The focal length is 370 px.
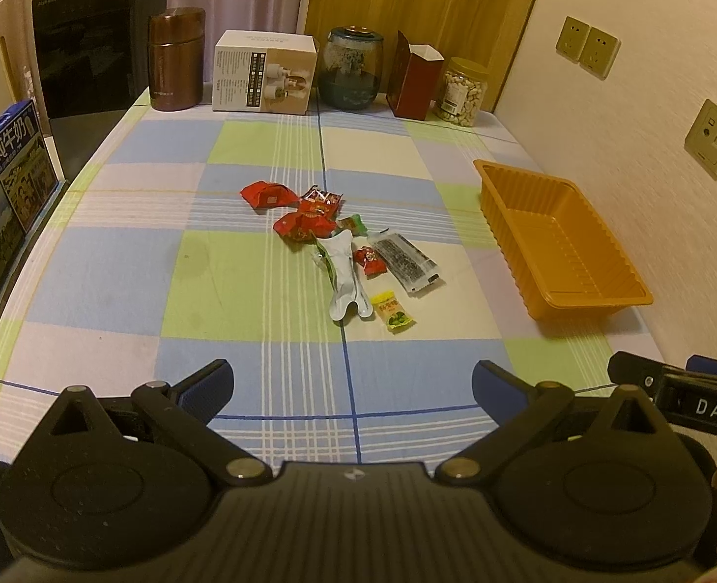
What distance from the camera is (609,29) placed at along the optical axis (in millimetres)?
426

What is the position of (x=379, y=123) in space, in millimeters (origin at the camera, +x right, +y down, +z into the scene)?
(41, -330, 671)

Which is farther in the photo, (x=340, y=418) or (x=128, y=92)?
(x=128, y=92)

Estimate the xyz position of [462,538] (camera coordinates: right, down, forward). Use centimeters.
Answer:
(1.6, 3.7, 4.5)

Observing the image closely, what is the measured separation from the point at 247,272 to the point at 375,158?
31.6 cm

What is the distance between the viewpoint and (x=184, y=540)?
0.135 ft

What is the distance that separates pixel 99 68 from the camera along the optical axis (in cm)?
62.5

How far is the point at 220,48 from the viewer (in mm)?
504

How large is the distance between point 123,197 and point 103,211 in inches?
1.38

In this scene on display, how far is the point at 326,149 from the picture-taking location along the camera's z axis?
57.3 centimetres

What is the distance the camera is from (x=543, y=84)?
2.126ft

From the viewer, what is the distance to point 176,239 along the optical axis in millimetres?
391

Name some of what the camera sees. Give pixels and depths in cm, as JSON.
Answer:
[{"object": "white box", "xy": [263, 71], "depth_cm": 55.5}, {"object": "black appliance", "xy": [88, 61], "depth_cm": 60.0}, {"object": "nut jar", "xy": [464, 92], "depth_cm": 67.8}, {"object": "empty orange plastic tray", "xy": [560, 243], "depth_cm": 53.1}, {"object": "brown flask", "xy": [175, 59], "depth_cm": 50.6}, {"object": "long white pouch", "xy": [346, 277], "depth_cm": 37.7}]

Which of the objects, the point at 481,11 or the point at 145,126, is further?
the point at 481,11

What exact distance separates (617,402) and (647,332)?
0.531 metres

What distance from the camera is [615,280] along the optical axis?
44.4 cm

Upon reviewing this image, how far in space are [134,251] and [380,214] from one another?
0.317 m

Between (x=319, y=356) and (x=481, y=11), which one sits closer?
(x=319, y=356)
